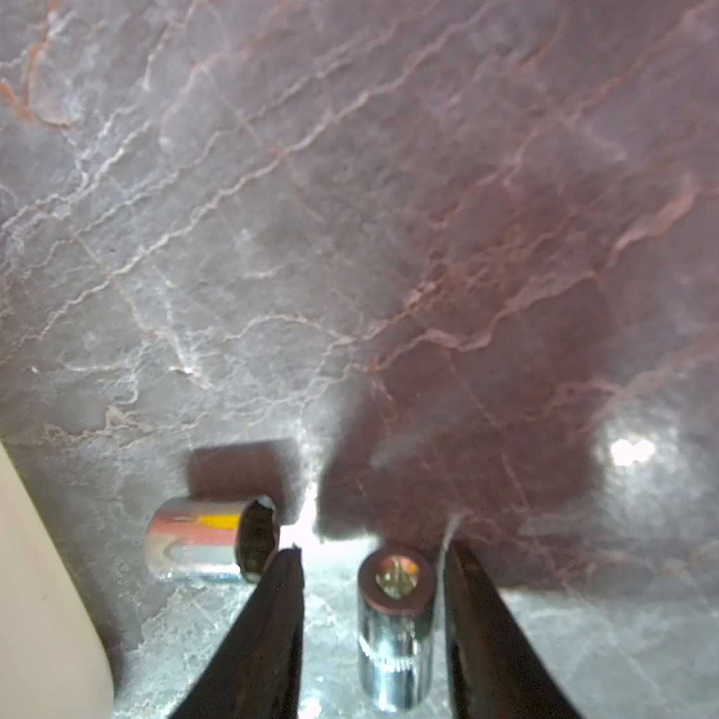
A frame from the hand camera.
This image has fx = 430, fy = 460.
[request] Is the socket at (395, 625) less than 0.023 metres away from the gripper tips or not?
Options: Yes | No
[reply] Yes
